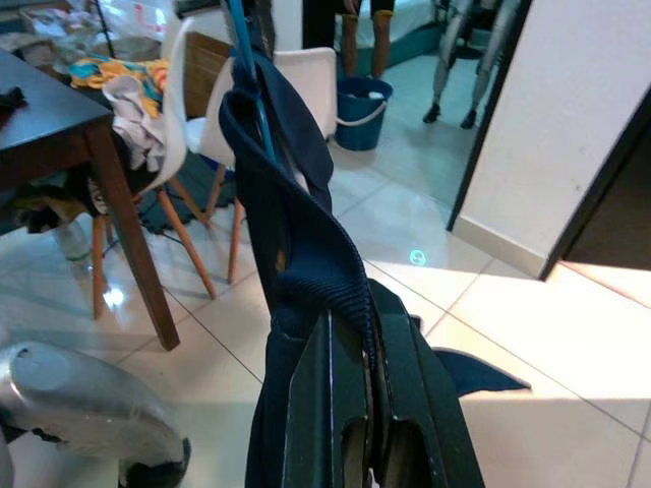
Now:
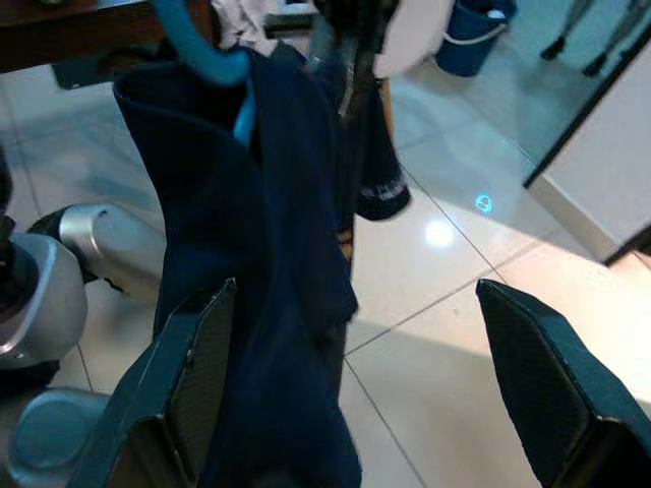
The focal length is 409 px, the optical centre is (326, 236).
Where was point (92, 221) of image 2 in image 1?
[9, 363]
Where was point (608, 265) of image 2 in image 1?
[544, 279]
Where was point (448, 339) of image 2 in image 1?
hidden
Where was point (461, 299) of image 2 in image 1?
hidden
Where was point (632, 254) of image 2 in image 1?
[559, 264]
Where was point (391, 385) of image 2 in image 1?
hidden
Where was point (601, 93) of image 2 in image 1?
[481, 136]
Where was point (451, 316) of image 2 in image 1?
hidden
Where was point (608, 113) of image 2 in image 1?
[493, 150]
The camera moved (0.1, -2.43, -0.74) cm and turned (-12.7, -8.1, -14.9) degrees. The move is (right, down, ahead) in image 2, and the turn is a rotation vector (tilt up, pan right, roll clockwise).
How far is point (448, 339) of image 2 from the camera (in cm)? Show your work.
Match in image 1: hidden, so can't triangulate
Depth by eye ≈ 97.6 cm
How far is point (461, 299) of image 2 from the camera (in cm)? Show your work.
Match in image 1: hidden, so can't triangulate
Depth by eye ≈ 103.4 cm
